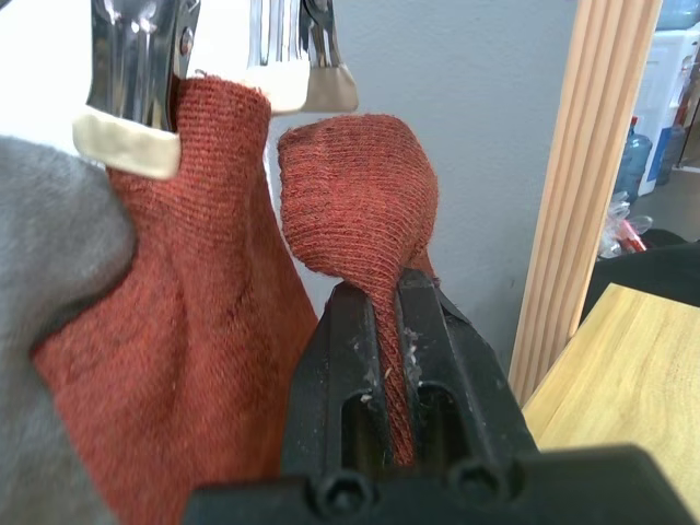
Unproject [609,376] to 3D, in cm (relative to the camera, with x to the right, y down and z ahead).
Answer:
(19.3, 8.8, 32.0)

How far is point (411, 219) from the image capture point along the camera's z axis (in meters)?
0.098

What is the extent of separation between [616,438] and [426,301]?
0.883 feet

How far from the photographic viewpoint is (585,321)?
37.7 cm

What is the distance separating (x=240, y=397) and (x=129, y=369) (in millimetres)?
22

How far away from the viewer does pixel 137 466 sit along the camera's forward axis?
0.084 metres

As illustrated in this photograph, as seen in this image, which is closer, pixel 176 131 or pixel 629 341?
pixel 176 131

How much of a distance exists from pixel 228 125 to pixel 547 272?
1.063 feet

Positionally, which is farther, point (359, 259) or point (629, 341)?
point (629, 341)

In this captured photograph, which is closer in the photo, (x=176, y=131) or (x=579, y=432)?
(x=176, y=131)

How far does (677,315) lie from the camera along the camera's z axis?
0.368 meters

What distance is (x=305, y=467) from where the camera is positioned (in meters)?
0.061

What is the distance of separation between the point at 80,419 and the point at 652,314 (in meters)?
0.430

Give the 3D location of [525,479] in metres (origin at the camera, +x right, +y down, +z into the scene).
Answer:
(0.020, 0.026, 0.050)

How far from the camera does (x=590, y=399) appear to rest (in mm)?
301

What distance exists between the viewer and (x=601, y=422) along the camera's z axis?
28.4 centimetres

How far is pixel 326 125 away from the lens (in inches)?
4.04
